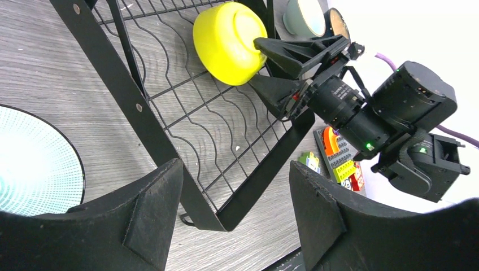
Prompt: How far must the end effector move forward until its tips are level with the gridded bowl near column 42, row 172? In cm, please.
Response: 1.4

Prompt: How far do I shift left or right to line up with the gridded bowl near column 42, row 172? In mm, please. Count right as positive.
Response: -146

